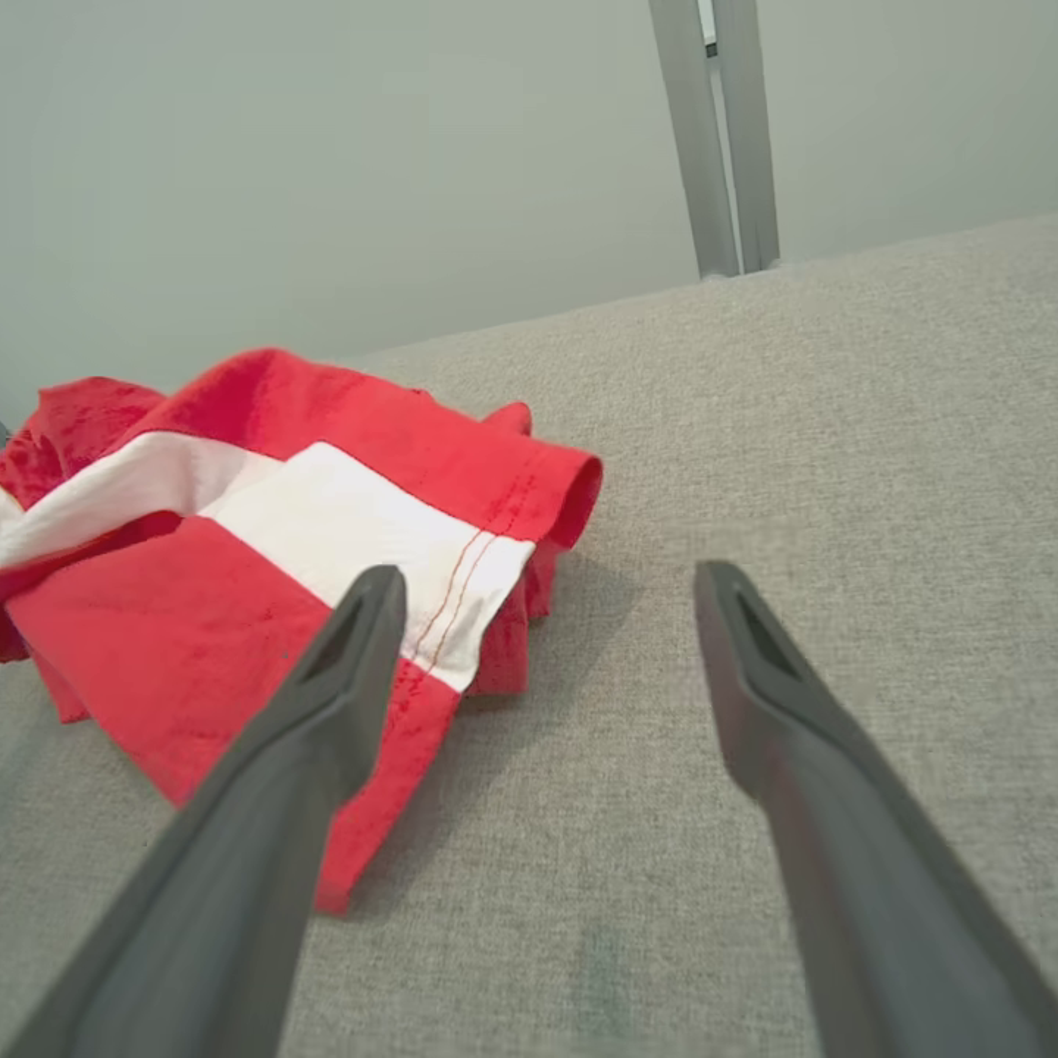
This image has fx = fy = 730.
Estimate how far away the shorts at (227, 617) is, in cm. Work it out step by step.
True span ≈ 12.9 cm
Edges: (127, 754), (397, 386)
Apparent span = √((397 − 127)² + (754 − 386)²) = 456 px
Depth = focal length × true span ÷ apparent span = 730 × 12.9 ÷ 456 = 20.7 cm
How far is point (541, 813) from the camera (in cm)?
18.6
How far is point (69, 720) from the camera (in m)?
0.271
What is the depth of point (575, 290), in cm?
71.1
